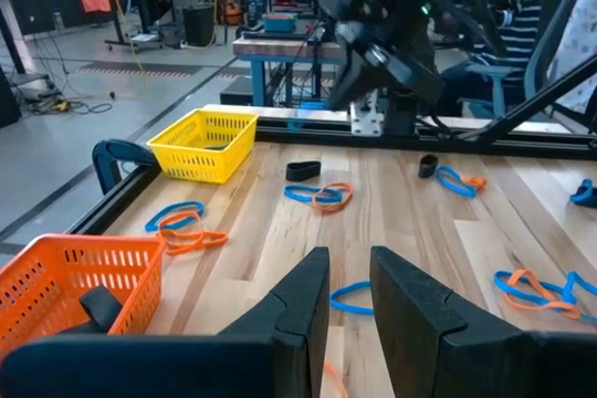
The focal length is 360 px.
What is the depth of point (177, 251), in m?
0.38
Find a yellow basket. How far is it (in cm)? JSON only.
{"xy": [206, 128], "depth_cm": 60.0}
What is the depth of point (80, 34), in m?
5.22
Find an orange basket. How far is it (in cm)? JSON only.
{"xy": [24, 305], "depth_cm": 28.4}
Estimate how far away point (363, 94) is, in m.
0.39
